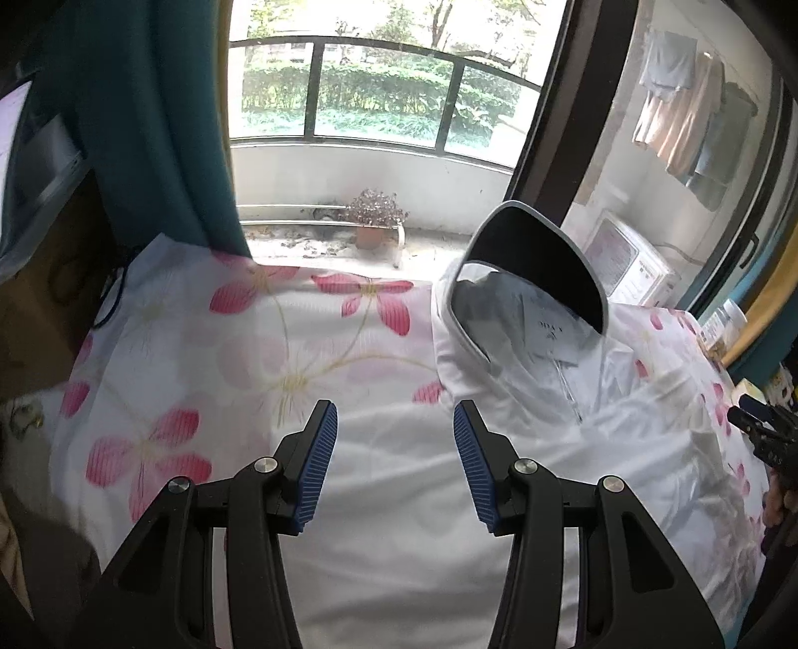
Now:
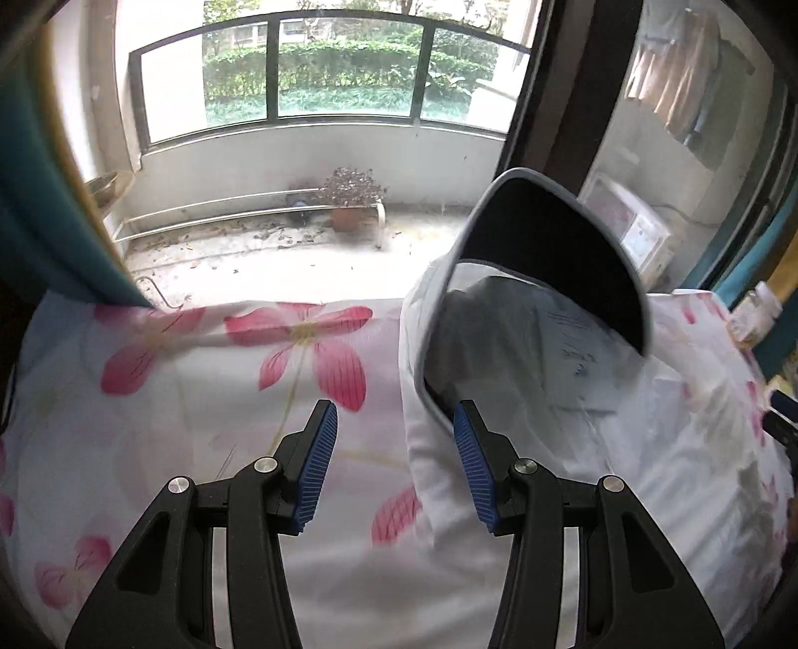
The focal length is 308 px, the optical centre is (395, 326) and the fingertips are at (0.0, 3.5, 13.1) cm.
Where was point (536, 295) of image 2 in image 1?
[522, 287]
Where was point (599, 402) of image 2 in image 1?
[564, 356]
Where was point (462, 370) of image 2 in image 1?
[472, 320]
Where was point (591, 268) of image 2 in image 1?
[561, 271]
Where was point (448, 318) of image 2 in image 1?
[461, 294]
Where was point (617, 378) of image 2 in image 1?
[578, 344]
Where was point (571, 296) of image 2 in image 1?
[548, 291]
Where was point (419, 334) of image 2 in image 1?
[445, 297]
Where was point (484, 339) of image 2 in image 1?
[485, 309]
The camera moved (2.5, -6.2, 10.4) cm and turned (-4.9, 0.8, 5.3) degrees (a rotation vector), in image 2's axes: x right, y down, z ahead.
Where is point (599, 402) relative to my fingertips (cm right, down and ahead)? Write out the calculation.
Match in image 1: (564, 356)
Lens distortion: too large to triangulate
Depth by eye: about 17.9 cm
Right of the camera: about 14.5 cm
Down from the camera: about 5.4 cm
From the fingertips = (right, down, depth) - fingertips = (14.5, 5.4, 17.9) - (0.0, 3.5, 13.1) = (14.5, 1.9, 4.8) cm
Is that point where the fingertips would close? no
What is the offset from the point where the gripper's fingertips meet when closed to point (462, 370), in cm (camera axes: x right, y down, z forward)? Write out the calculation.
Match in image 1: (472, 320)
Lens distortion: small
Without the rotation = (472, 320) rotated by (4.9, -0.8, -5.3) degrees = (466, 287)
Shift in y = 287 - 370 = -83 px
Pixels from centre = 287 - 326 = -39 px
Depth = (focal length * move down - pixels from centre * move ahead) / shift = (308 * (-6.2) - (-39) * 10.4) / (-83) = (-1909.6 - (-405.6)) / (-83) = -1504 / (-83) = 18.1 cm
Right of the camera = (x - centre x) * depth / focal length = (462 - 395) * 18.1 / 308 = 3.9 cm
Down from the camera = (y - centre y) * depth / focal length = (370 - 326) * 18.1 / 308 = 2.6 cm
From the fingertips = (right, down, depth) - fingertips = (3.9, 2.6, 18.1) - (0.0, 3.5, 13.1) = (3.9, -0.9, 5.0) cm
Is that point where the fingertips would close? no
